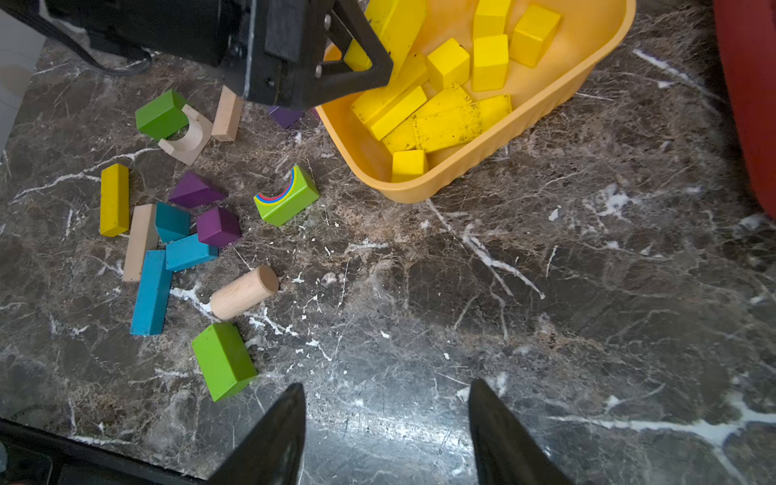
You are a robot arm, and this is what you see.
Operator: If the purple cube at 219,233 were knocked straight sideways toward the closer of the photo's left and right edges, which edge would it head for, right or left?
Robot: Left.
Operator: Suppose the photo fades out column by column, beginning on the right. Is the blue block at 154,277 gone before the middle of the picture?
Robot: No.
Operator: With columns numbered from the left edge, is the column shift that would bring the purple cube at 219,233 to the centre negative or positive?
Robot: Positive.
